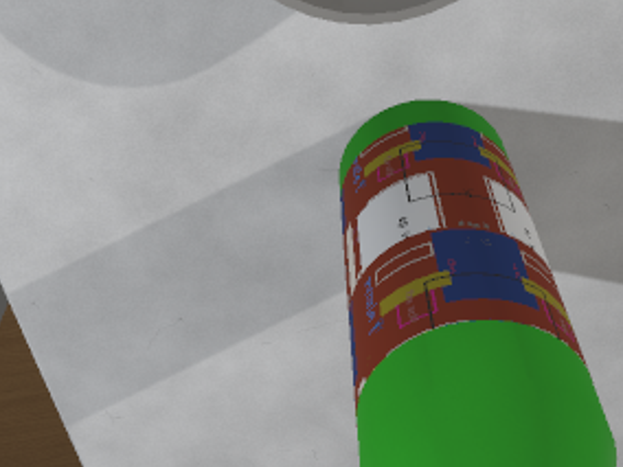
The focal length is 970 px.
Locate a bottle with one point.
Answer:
[470, 386]

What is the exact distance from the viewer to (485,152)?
283 mm

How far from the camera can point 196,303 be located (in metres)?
0.35

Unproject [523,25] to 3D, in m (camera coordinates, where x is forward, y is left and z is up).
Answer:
(0.289, -0.065, 0.063)

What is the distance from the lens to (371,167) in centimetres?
28.4

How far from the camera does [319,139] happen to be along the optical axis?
12.24 inches

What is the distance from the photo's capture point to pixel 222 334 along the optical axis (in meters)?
0.36

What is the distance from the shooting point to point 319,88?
0.985 feet

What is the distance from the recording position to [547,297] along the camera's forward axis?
23.3 centimetres

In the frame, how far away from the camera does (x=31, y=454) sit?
1.66 m
